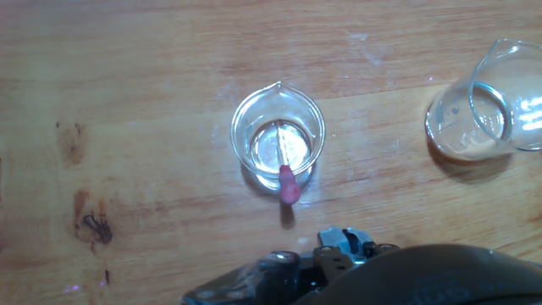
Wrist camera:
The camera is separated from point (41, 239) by 36.8 centimeters.
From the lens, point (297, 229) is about 36.4 centimeters away.
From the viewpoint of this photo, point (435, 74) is 38.2 centimeters away.
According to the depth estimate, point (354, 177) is 37.0 centimeters from the camera.
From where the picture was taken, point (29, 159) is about 37.9 centimeters away.
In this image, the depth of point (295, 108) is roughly 36.5 centimeters.
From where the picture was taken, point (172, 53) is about 39.2 centimeters away.
